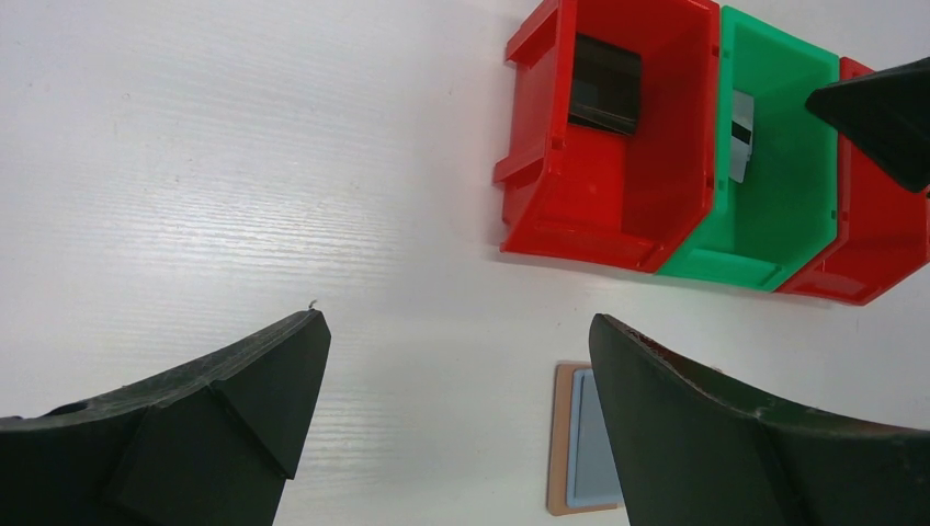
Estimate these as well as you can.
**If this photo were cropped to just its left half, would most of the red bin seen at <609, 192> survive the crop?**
No

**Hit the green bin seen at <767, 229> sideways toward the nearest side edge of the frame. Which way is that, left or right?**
Right

